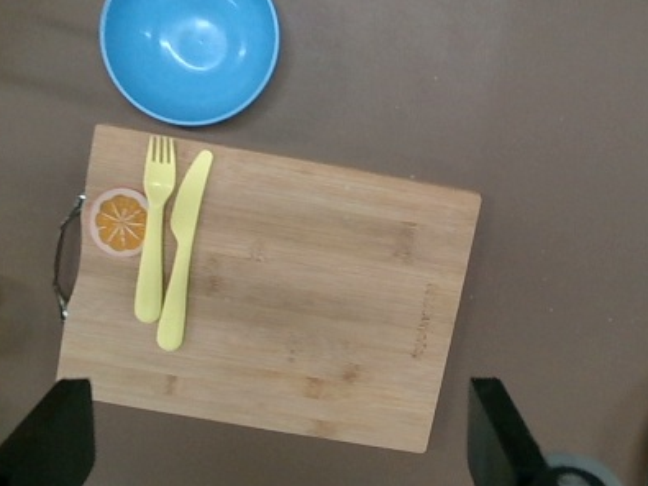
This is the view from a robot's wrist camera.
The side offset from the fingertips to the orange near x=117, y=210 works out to 0.161 m left.
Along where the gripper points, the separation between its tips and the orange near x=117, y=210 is 0.364 m.
